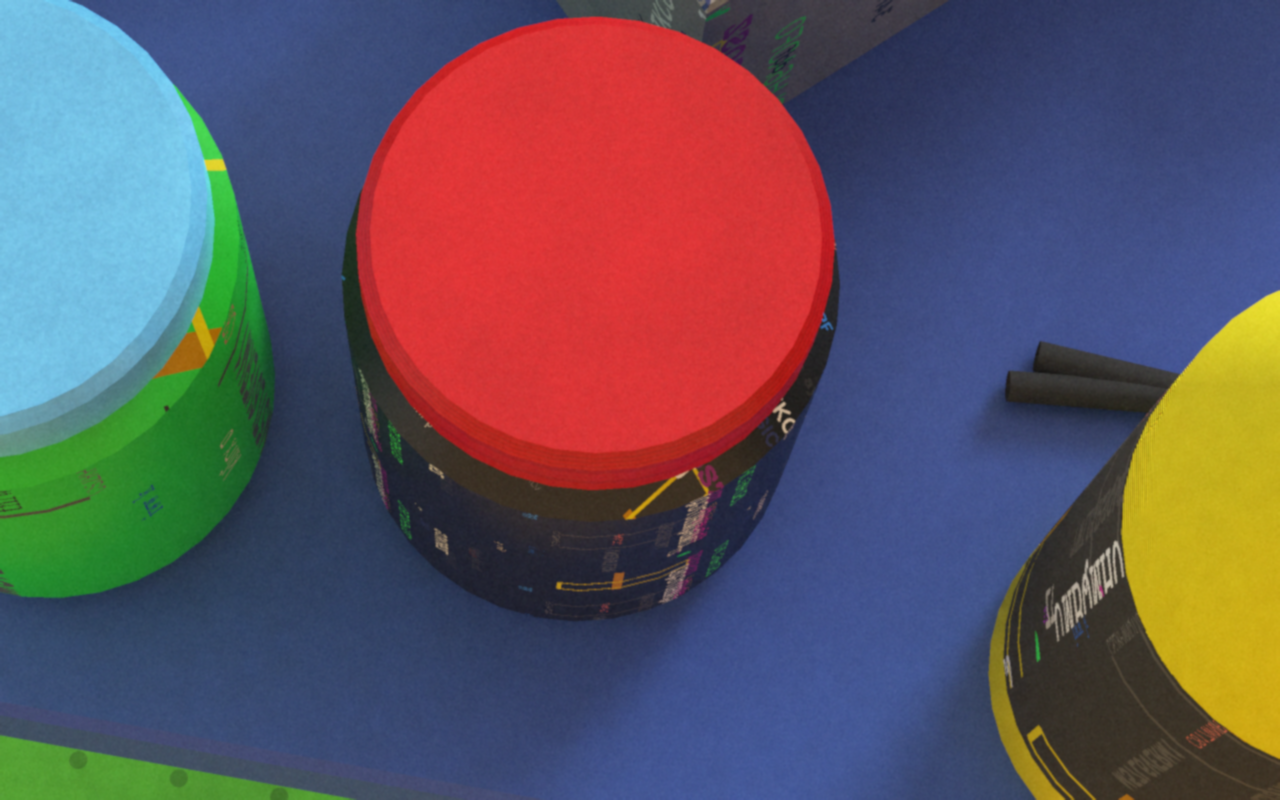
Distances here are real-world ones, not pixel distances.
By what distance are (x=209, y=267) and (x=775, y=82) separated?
0.127 metres

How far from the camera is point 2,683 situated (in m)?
0.475

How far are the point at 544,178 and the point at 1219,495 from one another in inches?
4.13

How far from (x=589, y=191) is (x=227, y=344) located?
61 mm

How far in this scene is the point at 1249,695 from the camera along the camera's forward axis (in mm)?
359

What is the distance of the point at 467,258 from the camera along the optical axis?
1.299 ft

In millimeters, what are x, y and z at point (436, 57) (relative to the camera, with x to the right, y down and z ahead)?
(-36, -61, 509)

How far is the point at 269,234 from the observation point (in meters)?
0.499

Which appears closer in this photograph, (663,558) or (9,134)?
(9,134)

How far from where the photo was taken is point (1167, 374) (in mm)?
495

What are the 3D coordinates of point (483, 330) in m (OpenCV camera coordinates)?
(-0.021, -0.009, 0.393)

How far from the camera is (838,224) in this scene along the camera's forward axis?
0.504 metres

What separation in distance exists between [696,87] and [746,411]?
4.7 centimetres

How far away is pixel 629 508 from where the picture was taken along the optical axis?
0.407 meters

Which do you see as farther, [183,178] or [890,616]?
[890,616]

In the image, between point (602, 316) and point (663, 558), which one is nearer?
point (602, 316)

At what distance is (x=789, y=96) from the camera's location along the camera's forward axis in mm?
507
